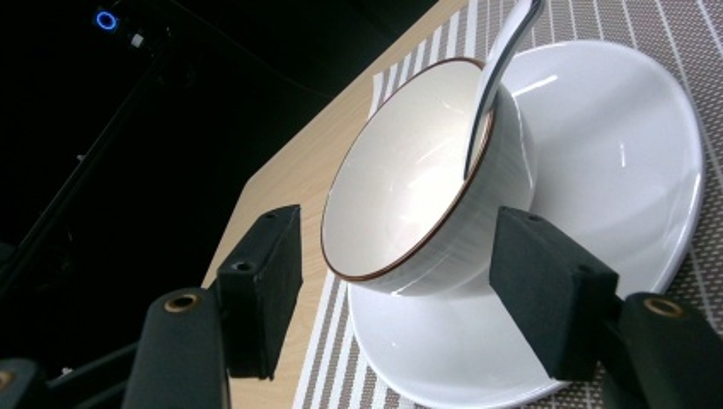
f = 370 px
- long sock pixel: not in frame
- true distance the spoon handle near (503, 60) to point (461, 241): 2.5in
